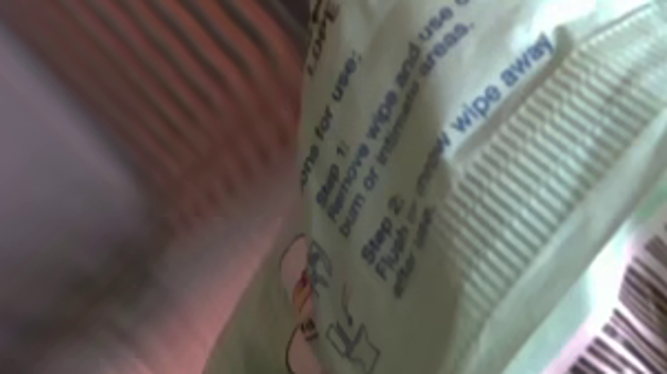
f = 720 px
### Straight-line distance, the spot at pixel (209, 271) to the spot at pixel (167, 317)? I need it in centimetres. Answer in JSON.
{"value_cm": 4}

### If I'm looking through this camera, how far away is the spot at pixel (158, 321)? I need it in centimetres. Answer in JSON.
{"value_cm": 51}

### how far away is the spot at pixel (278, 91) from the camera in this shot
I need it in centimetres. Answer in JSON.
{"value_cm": 61}

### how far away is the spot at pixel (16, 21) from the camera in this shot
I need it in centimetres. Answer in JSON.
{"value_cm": 51}

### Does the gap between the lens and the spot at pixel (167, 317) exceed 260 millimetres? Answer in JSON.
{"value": true}

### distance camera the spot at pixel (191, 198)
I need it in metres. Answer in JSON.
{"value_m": 0.55}

